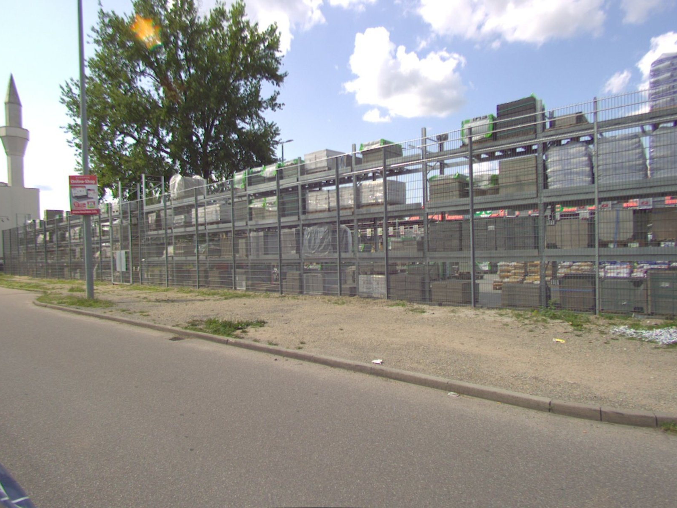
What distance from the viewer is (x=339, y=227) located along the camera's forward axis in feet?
40.1

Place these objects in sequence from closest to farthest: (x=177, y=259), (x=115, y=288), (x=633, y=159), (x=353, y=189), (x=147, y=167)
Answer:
(x=633, y=159)
(x=353, y=189)
(x=177, y=259)
(x=115, y=288)
(x=147, y=167)

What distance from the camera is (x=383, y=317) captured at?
861 cm

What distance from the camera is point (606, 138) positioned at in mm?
8713

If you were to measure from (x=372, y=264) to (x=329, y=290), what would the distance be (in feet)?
6.42

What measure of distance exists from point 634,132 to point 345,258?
7229 millimetres

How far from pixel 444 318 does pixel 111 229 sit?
2029 centimetres

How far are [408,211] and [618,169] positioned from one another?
183 inches

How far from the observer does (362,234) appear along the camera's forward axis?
38.3 ft

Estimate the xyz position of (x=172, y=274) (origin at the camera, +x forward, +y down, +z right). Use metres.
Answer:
(18.32, 0.86, -7.31)

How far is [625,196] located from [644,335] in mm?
4215

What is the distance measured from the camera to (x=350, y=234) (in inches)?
471

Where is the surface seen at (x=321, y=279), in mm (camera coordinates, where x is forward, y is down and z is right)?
(13346, 787, -546)

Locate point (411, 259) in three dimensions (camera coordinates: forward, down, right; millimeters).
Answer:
(11015, 132, 1882)

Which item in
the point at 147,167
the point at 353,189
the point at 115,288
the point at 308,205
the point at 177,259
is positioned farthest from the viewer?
the point at 147,167

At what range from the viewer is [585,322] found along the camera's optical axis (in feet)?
23.7

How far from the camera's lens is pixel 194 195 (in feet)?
55.5

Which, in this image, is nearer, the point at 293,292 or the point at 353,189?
the point at 353,189

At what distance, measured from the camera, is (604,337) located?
248 inches

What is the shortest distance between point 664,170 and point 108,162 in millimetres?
30951

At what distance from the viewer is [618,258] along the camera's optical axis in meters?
8.52

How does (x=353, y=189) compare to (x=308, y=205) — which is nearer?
(x=353, y=189)

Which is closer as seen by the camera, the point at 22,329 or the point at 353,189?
the point at 22,329
